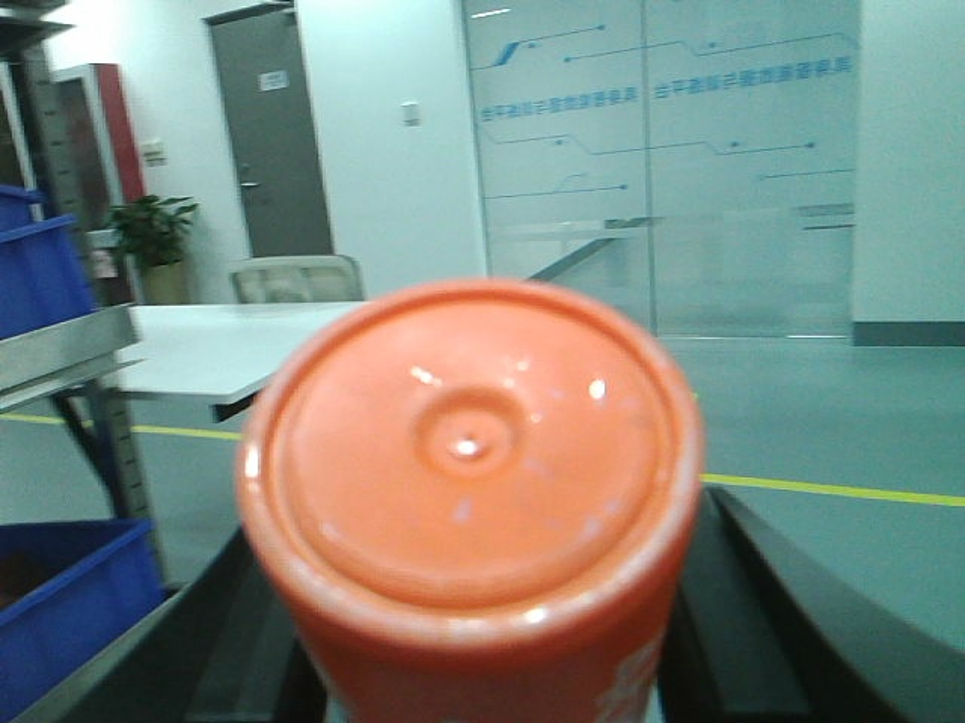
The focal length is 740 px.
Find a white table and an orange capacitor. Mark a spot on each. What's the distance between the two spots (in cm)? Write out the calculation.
White table: at (228, 351), depth ≈ 164.3 cm
Orange capacitor: at (471, 482), depth ≈ 7.7 cm
Difference in the image plane ≈ 55.4 cm
Depth difference = 164.3 − 7.7 = 156.6 cm
Straight-line distance = √(difference in the image plane² + depth difference²) = √(55.4² + 156.6²) = 166.1 cm
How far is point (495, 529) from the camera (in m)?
0.073
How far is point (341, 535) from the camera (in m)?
0.074
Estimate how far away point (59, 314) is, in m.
1.083
